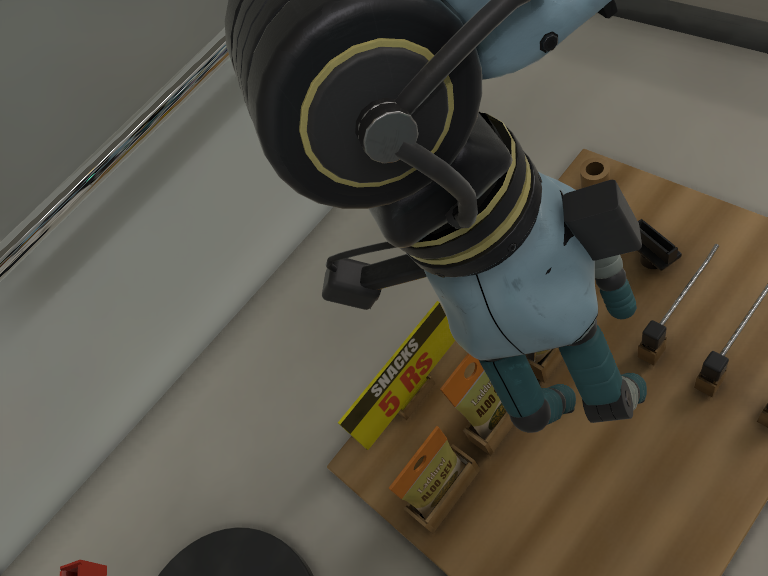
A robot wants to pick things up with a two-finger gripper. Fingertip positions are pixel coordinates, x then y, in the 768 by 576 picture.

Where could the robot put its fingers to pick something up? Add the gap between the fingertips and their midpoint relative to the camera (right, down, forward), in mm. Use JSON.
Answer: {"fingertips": [[688, 366], [733, 392]], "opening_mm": 37, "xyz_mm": [261, 73, 519]}

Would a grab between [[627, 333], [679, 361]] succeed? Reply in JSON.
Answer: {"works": true}

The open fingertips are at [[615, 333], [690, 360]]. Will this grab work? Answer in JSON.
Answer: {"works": true}

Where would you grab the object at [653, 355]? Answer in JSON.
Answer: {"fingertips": [[631, 336], [674, 358]]}

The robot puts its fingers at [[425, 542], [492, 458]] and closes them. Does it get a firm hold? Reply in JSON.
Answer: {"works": false, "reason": "misses"}

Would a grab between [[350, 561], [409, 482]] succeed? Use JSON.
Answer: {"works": false, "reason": "finger_hits_object"}

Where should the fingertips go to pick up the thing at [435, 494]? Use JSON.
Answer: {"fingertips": [[388, 515], [466, 429]]}

